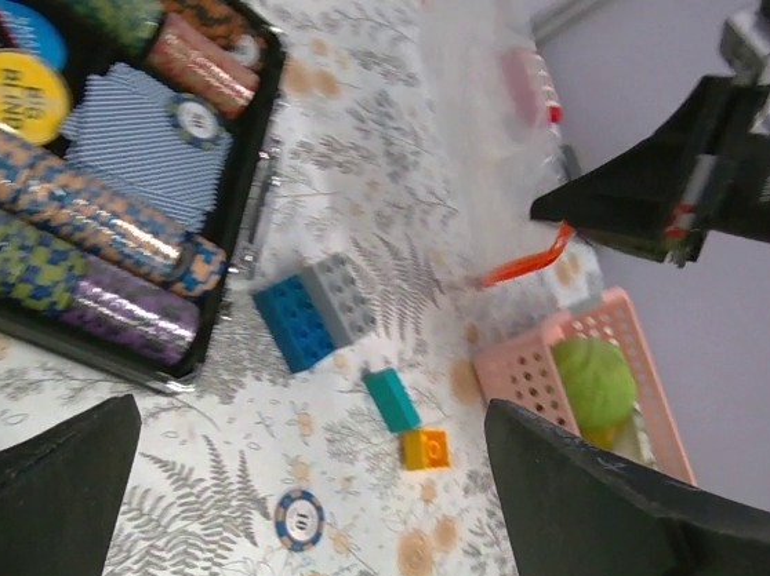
For the pink basket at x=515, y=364, what's the left/right correction for the gripper, in m? Right 0.180 metres
